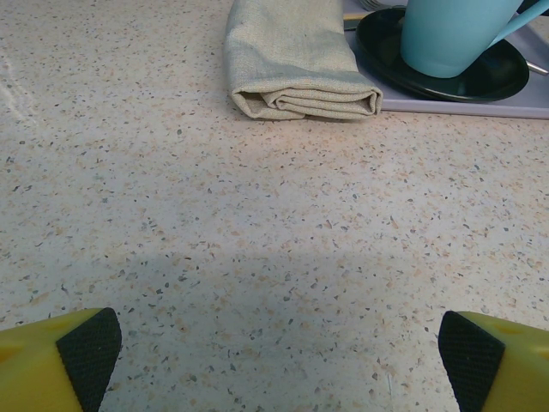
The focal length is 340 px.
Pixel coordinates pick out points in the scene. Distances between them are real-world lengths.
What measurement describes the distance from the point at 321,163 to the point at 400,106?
88 mm

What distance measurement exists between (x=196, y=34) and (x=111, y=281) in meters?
0.247

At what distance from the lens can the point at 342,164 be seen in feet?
0.740

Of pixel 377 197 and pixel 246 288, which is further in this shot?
pixel 377 197

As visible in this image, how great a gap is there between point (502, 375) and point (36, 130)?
271 millimetres

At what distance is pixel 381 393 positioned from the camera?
144mm

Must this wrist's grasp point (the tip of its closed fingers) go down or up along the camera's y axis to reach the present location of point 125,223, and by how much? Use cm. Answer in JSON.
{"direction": "up", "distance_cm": 2.4}

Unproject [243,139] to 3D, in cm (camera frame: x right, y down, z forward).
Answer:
(-2.2, -4.6, 23.2)

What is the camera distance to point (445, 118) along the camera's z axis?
0.874ft

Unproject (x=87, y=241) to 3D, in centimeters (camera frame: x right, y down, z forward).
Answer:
(-9.9, 1.9, 17.5)

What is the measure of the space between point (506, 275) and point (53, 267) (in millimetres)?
241

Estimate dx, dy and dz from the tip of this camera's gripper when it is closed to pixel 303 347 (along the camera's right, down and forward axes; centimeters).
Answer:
(1.2, 3.1, 6.0)

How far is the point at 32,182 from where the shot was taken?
0.640 feet

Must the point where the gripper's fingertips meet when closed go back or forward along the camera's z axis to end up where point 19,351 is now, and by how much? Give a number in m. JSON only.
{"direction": "back", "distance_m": 0.023}

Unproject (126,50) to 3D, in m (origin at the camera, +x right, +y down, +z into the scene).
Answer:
(-0.128, -0.135, 0.287)

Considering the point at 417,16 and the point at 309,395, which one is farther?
the point at 417,16

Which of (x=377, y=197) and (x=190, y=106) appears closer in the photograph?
(x=377, y=197)

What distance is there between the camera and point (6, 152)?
8.16 inches

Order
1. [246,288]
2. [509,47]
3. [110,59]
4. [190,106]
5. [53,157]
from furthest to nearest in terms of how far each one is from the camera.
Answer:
[509,47] → [110,59] → [190,106] → [53,157] → [246,288]

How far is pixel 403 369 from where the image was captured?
0.495 ft

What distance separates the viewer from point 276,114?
230 mm

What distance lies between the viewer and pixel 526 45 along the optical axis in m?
0.343

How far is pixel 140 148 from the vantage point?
0.219m

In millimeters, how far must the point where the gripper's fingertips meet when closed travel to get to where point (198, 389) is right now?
71

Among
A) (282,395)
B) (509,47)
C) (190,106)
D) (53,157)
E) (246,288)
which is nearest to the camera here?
(282,395)

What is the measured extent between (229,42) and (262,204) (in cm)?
12.3

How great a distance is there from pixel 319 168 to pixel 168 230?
103mm
